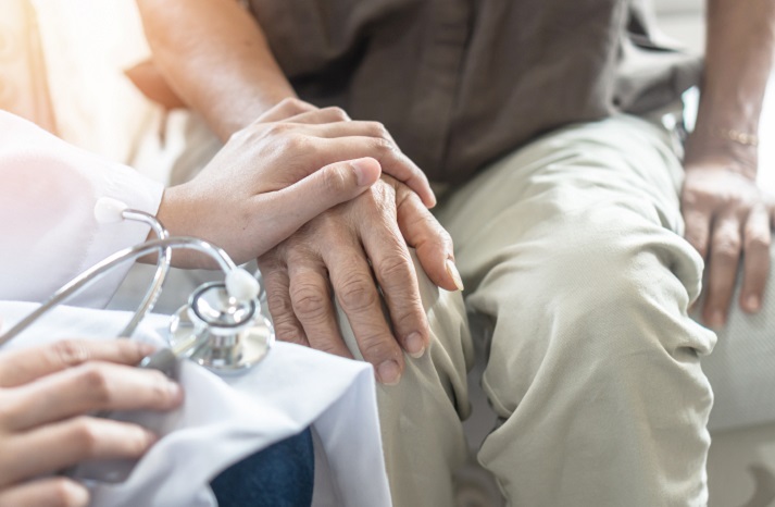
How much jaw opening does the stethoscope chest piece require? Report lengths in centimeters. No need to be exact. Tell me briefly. Around 5 cm across.
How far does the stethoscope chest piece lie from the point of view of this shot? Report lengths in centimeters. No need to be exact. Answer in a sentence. That's 52 cm.
